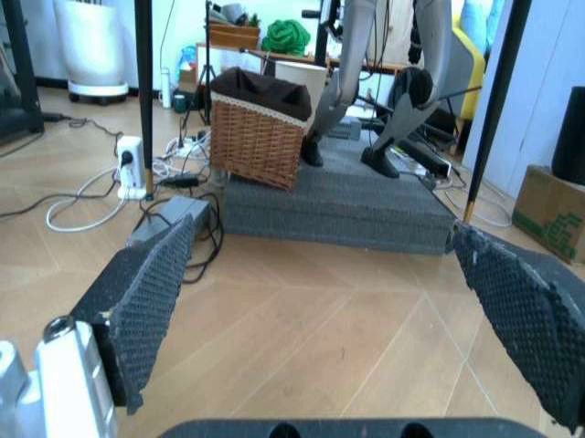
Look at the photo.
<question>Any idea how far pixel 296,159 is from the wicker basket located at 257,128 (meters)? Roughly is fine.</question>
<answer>0.15m.</answer>
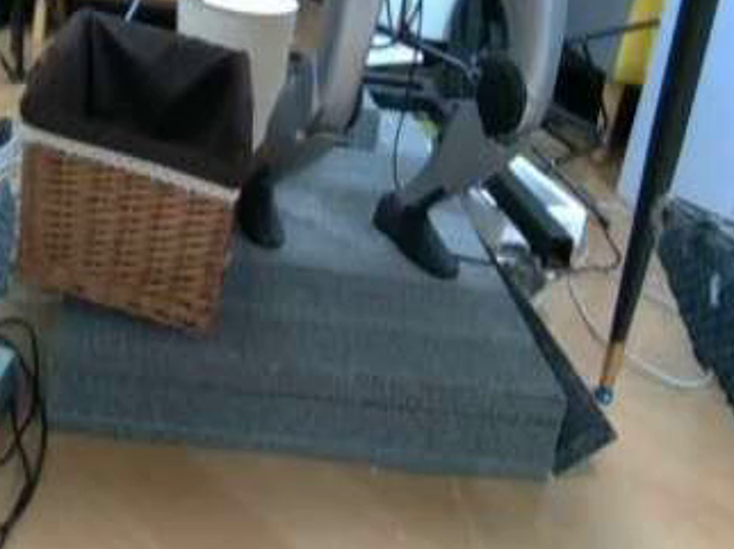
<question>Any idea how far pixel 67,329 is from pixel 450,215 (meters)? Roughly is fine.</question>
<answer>0.82m.</answer>
